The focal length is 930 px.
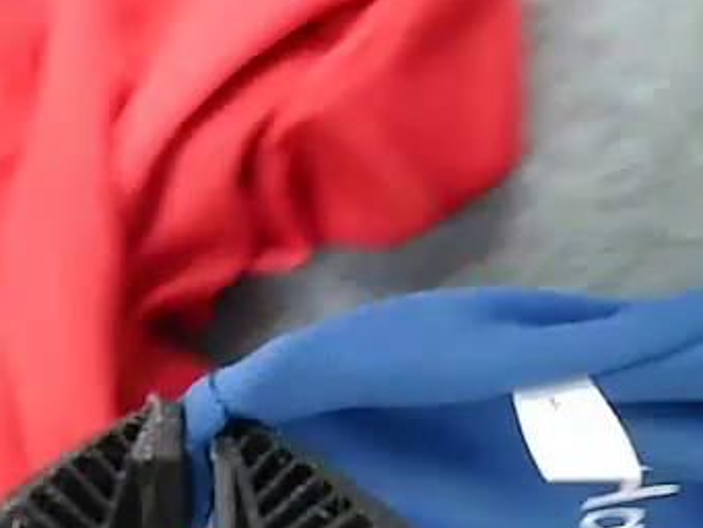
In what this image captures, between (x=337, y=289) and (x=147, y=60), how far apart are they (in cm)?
7.9

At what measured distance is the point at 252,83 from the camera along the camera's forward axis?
0.729 ft

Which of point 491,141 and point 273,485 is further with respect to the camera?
point 491,141

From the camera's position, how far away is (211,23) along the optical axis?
0.225 m

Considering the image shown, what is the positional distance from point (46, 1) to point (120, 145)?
0.060m

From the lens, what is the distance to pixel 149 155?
0.215 m

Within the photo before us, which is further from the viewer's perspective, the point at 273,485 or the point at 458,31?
the point at 458,31

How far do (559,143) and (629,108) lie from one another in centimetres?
2.1

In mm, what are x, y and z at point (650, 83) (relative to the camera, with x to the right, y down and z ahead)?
(81, -49, 268)

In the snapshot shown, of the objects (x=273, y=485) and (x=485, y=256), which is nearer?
(x=273, y=485)

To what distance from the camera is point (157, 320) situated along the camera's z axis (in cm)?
23.7

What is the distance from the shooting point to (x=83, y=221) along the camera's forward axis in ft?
0.689

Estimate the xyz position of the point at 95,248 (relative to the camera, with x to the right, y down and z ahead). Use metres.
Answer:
(-0.058, -0.004, 0.209)

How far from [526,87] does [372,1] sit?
0.055 m

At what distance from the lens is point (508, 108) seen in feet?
0.830

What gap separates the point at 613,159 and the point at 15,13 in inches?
6.61

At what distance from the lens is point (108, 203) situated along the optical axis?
8.32 inches

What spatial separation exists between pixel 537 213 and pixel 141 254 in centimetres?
11.0

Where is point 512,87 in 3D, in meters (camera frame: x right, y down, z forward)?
(0.042, -0.047, 0.254)

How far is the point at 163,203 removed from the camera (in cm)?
21.9

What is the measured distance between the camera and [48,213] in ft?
0.698
